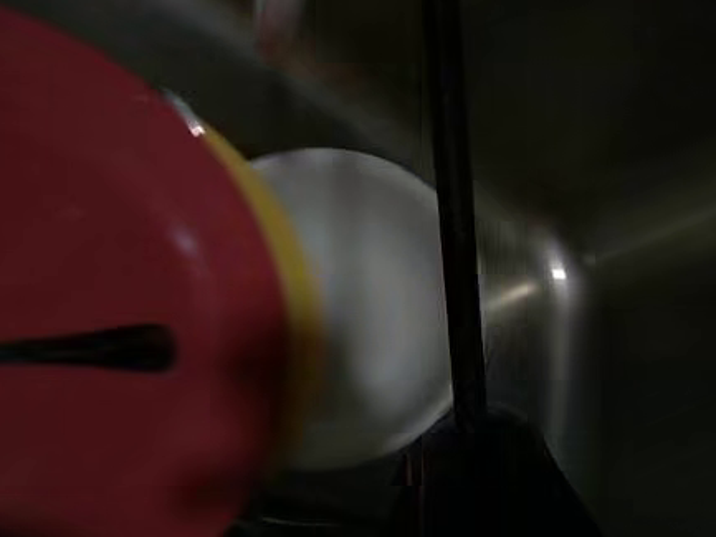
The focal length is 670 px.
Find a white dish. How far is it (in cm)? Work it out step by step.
Position in the image: (364, 217)
Endpoints: (341, 150), (378, 457)
Size in pixels = √((378 − 341)² + (457 − 150)²) = 309 px
Physical size ≈ 16.8 cm
Depth = focal length × physical size / size in pixels = 670 × 16.8 / 309 = 36.4 cm
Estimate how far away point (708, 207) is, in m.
0.397
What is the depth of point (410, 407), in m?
0.365
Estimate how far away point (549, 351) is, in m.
0.462
